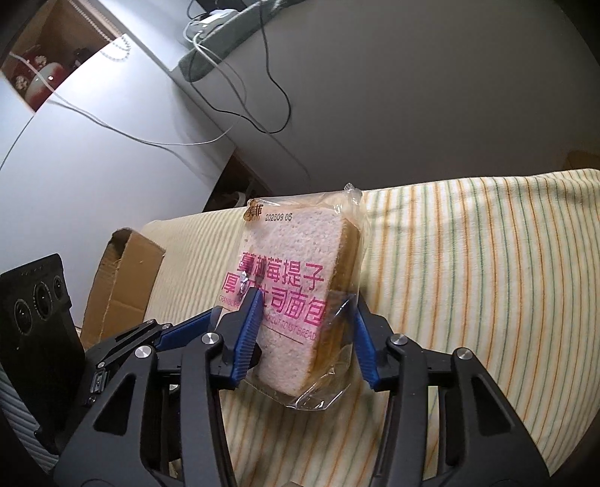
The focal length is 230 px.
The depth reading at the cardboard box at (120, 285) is 23 centimetres.
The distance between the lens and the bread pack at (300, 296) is 11 centimetres.
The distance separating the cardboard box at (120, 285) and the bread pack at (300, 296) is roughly 27 centimetres.
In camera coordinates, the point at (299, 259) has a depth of 11 centimetres.
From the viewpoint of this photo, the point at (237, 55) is 36 centimetres away.
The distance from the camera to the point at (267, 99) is 46 centimetres.
